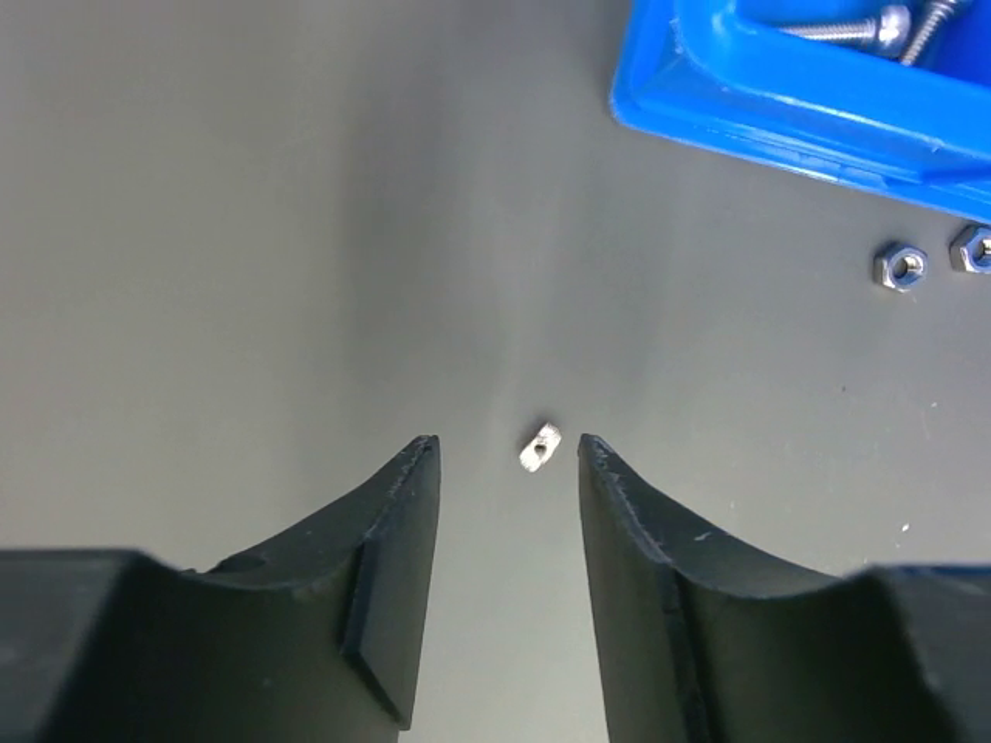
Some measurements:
**Give three numbers, x, y, z, in centimetres: the position of the nut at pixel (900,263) relative to the camera, with axes x right, y down, z forward.**
(12.3, -3.4, 18.6)

